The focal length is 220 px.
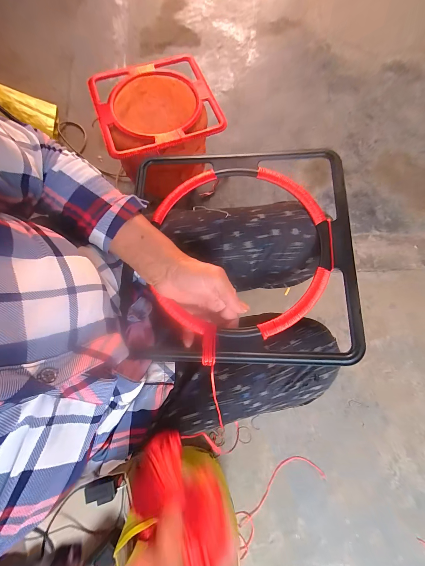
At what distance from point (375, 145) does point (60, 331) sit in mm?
1267

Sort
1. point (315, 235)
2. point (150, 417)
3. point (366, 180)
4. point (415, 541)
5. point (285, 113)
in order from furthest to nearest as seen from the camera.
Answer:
1. point (285, 113)
2. point (366, 180)
3. point (415, 541)
4. point (315, 235)
5. point (150, 417)

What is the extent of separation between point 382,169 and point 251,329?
3.397 ft

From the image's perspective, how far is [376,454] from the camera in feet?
2.14

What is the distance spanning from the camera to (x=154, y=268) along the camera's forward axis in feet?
0.94

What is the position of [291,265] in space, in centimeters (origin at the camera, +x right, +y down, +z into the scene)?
(12.1, -2.7, 34.0)

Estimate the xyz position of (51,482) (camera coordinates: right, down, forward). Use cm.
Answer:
(-14.4, 17.8, 19.8)

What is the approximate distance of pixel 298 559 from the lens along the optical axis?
58.6 centimetres

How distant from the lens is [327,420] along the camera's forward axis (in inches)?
26.27

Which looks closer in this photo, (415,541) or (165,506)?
(165,506)

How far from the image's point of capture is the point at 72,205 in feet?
0.89

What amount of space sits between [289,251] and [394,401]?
2.335ft

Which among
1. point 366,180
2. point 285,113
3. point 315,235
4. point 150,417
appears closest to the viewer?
point 150,417

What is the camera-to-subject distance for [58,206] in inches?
10.94

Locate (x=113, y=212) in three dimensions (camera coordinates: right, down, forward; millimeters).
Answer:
(-123, -87, 275)

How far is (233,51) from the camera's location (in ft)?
3.46

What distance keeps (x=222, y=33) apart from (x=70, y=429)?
1631 millimetres

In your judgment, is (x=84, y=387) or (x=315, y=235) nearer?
(x=84, y=387)

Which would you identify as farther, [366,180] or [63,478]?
[366,180]

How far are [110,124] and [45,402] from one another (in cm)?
71.1

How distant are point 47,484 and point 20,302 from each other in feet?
0.54

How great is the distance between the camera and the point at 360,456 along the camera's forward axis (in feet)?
2.13

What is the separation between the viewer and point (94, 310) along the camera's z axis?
237 millimetres
